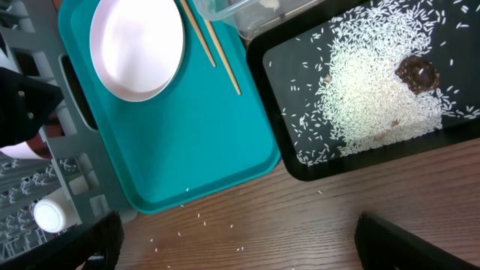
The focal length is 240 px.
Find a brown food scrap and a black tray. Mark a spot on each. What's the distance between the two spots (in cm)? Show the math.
Brown food scrap: pixel (422, 82), depth ≈ 25.6 cm
Black tray: pixel (460, 130), depth ≈ 25.6 cm
Gap in the image plane ≈ 6.6 cm
Depth gap = 25.6 − 25.6 = 0.0 cm
Total distance = √(gap in the image plane² + depth gap²) = √(6.6² + 0.0²) = 6.6 cm
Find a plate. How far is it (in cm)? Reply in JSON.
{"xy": [137, 34], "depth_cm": 39.5}
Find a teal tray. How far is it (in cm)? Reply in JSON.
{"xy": [189, 139], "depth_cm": 38.9}
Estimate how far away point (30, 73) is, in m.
0.379
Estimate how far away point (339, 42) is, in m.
0.294
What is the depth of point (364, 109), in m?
0.292
